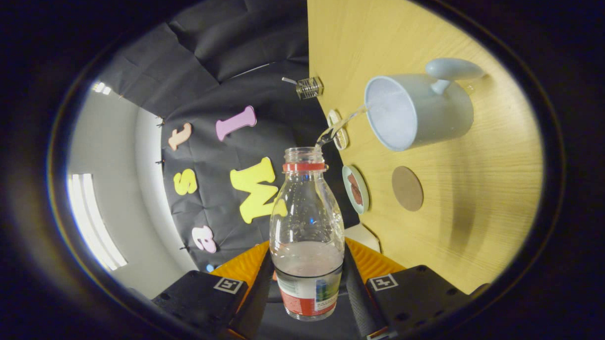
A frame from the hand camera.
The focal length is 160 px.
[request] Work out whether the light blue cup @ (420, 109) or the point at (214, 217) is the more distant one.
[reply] It would be the point at (214, 217).
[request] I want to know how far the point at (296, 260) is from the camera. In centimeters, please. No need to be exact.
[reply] Close to 9 cm.
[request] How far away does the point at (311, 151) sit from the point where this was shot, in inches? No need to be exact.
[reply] The camera is 4 in from the point at (311, 151).
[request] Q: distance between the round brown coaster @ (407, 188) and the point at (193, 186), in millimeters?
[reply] About 1185 mm apart.
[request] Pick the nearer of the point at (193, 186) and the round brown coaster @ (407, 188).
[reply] Looks like the round brown coaster @ (407, 188).
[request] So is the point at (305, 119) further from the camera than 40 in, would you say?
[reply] no
